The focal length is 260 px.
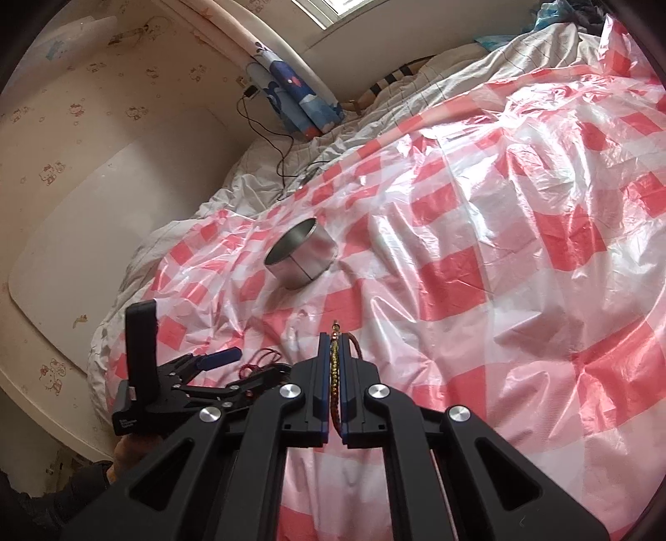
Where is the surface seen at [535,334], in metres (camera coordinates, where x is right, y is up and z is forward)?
(0.114, -0.031, 0.110)

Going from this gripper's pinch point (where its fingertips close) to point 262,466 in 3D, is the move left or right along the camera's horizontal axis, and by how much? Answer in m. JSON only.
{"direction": "left", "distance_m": 0.018}

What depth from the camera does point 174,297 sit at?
0.475m

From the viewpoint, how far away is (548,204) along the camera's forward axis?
14.5 cm

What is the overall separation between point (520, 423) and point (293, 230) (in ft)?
1.219

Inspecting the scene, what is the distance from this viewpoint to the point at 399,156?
0.411 metres

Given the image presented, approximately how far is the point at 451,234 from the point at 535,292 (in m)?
0.100

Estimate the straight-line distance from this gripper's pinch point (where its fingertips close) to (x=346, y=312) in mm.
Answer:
111

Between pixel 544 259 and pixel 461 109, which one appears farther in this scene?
pixel 461 109

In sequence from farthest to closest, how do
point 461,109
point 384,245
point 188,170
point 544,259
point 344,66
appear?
point 188,170 → point 344,66 → point 461,109 → point 384,245 → point 544,259

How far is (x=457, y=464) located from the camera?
49 mm

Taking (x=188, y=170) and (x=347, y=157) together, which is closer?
(x=347, y=157)

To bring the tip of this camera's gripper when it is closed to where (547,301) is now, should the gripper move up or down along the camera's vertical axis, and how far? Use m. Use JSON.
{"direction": "up", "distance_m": 0.023}

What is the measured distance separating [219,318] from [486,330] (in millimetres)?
443

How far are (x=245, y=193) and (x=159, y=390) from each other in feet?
2.659

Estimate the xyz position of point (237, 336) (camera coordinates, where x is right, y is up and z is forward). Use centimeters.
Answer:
(-15.8, -9.3, 39.1)

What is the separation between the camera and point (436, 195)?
262mm

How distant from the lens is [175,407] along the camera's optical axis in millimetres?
148

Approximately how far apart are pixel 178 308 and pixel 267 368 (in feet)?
1.162

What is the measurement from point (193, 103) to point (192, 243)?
1013 mm

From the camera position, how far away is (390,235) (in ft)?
0.864

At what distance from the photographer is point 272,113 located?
1.004m

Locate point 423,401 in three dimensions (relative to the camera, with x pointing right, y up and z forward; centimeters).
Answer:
(5.3, -7.3, 13.4)

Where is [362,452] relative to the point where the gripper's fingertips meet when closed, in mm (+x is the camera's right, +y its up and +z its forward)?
(16, -70, 2)

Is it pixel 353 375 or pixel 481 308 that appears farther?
pixel 481 308

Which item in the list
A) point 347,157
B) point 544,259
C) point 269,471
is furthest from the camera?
point 347,157

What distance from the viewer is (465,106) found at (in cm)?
34.8
